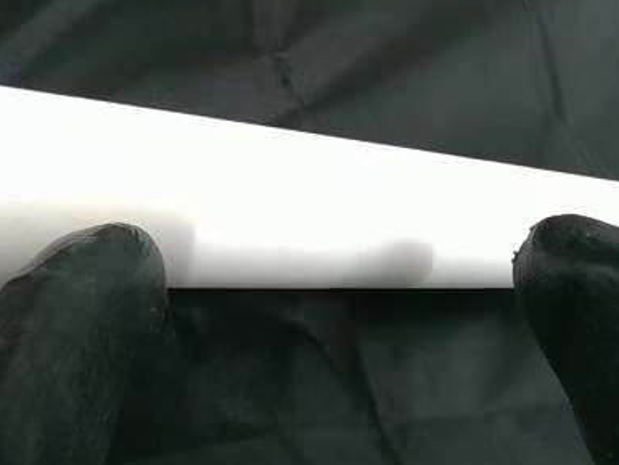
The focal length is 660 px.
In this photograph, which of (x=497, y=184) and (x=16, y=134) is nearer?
(x=16, y=134)

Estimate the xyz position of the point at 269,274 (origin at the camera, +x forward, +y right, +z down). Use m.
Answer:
(0.126, -0.008, 0.008)

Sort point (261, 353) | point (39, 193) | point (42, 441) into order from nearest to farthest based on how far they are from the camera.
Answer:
point (42, 441)
point (39, 193)
point (261, 353)

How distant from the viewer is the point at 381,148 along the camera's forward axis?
138 mm

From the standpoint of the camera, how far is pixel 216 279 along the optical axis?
0.121 metres

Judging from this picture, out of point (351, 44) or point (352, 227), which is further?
point (351, 44)

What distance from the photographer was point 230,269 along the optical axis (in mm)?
121

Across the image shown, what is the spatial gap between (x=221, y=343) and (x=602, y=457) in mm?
78

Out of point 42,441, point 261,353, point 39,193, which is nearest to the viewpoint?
point 42,441

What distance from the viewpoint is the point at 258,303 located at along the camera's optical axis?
5.63 inches

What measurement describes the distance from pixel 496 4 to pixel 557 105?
40 mm

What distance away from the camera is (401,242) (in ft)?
0.430

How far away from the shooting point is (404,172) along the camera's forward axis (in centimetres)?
13.5

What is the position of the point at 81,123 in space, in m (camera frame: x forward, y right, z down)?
(0.107, -0.038, -0.018)

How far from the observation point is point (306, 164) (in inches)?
4.93

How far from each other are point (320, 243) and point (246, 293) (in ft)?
0.085

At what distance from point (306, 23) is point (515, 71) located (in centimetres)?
7.8

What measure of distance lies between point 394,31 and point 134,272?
13.3 centimetres

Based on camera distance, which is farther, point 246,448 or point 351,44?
point 351,44

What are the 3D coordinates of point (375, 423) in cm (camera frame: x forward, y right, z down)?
(14.5, 1.4, 4.2)

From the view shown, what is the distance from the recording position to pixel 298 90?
6.57 inches

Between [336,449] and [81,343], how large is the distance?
0.278 feet

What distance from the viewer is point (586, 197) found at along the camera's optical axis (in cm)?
15.4
